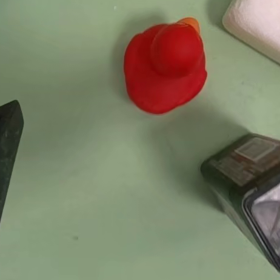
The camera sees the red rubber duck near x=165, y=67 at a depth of 19.4 centimeters.
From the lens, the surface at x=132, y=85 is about 20.9 centimeters away.
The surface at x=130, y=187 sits 23.7 centimeters from the camera.
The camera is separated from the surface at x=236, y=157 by 20.7 centimeters.
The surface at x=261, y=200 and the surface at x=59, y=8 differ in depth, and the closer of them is the surface at x=261, y=200.
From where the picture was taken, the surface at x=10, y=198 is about 23.3 centimeters away.
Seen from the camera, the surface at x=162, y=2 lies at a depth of 22.6 centimeters.
